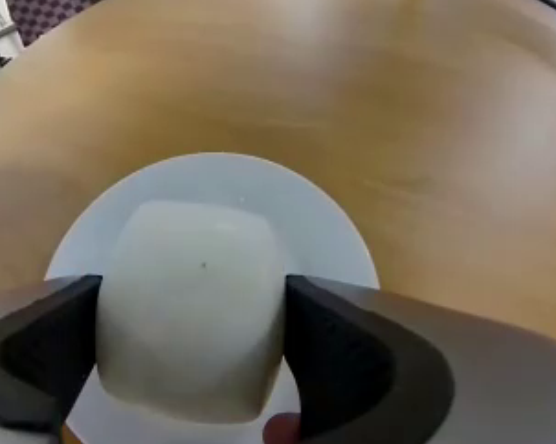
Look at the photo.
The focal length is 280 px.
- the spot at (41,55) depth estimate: 24 centimeters
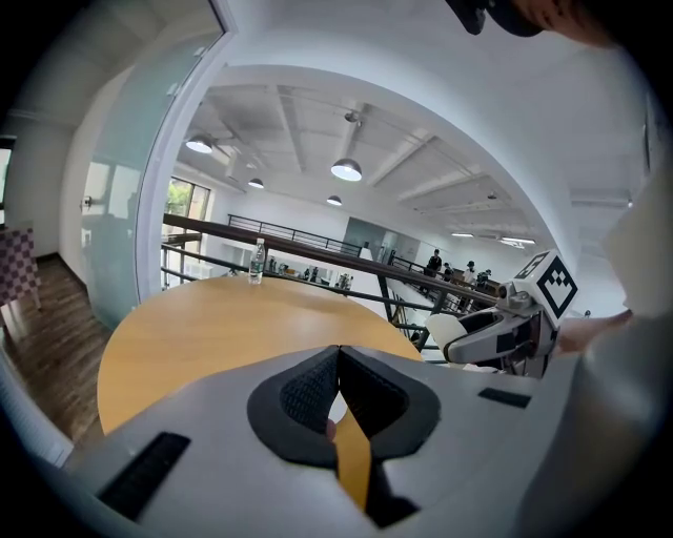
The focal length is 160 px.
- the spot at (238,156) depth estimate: 294 centimeters
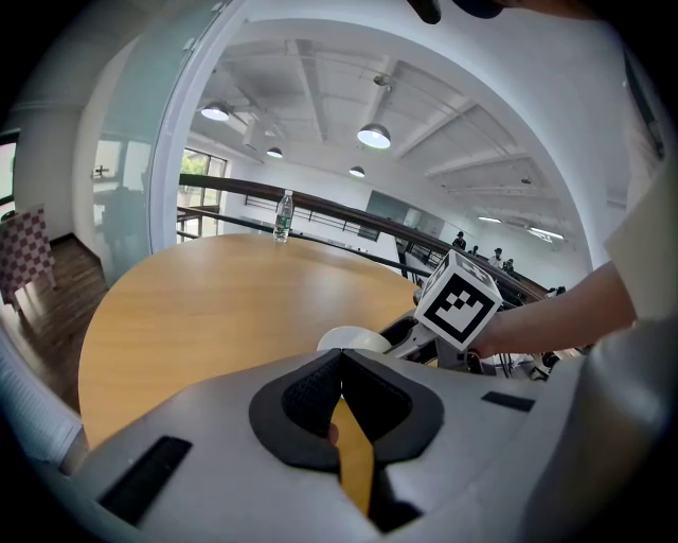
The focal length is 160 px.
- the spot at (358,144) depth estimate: 469 centimeters
